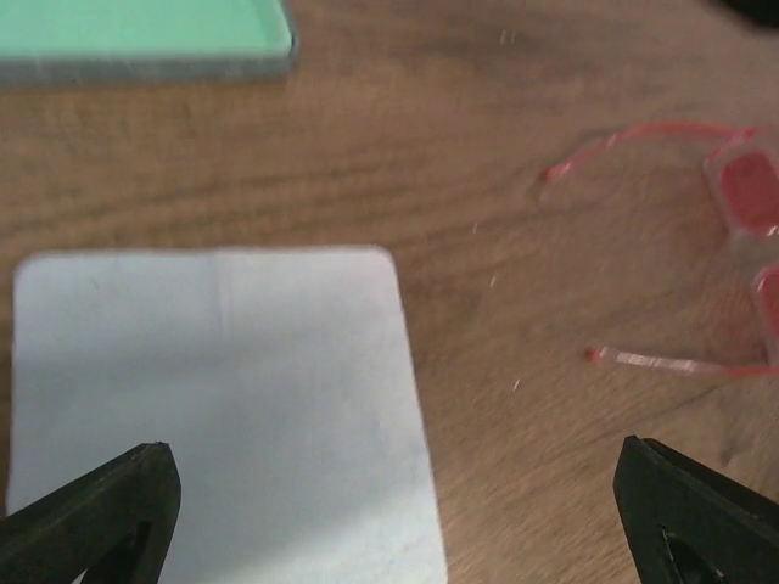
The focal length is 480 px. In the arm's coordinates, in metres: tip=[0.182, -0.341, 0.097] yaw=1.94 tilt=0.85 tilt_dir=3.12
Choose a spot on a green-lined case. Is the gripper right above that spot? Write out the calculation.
Green-lined case: pixel (55, 41)
Going straight down, the gripper lands at: (303, 467)
Offset right in the picture: about -0.104 m
Offset up in the picture: about 0.153 m
Picture right, in the arm's axes = (cos(yaw), sin(yaw)) = (cos(1.94), sin(1.94)) = (-0.361, 0.933)
Picture up, in the arm's axes = (-sin(yaw), cos(yaw)) = (-0.933, -0.361)
Move = offset right * picture right + offset up * picture up = -0.104 * (-0.361, 0.933) + 0.153 * (-0.933, -0.361) = (-0.105, -0.152) m
Goal = tip + move = (0.182, -0.341) + (-0.105, -0.152) = (0.077, -0.493) m
Distance to move = sqrt((-0.105)^2 + (-0.152)^2) = 0.185 m
Lined up (within 0.02 m)? 0.185 >= 0.02, so no
